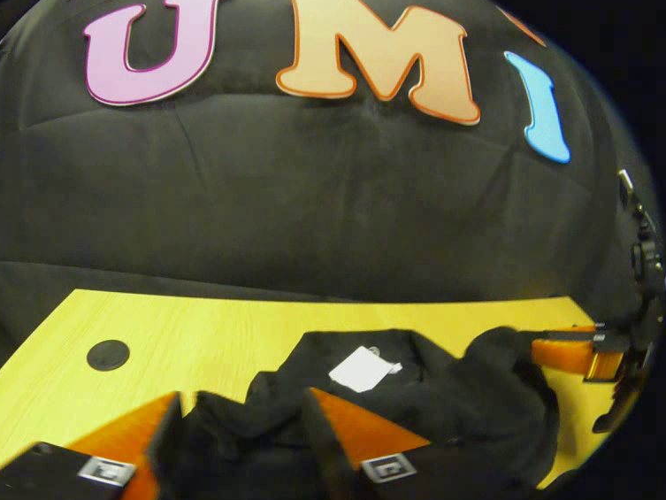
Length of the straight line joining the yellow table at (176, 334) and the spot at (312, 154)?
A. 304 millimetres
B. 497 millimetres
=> A
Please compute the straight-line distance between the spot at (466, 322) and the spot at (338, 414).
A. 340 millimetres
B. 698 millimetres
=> A
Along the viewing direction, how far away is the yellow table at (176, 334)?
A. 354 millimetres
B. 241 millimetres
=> B
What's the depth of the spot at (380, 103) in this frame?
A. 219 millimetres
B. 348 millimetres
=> B
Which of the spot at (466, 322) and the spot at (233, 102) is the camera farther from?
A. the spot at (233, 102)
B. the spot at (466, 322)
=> B
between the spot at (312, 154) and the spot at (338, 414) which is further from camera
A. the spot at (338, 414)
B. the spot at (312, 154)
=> B
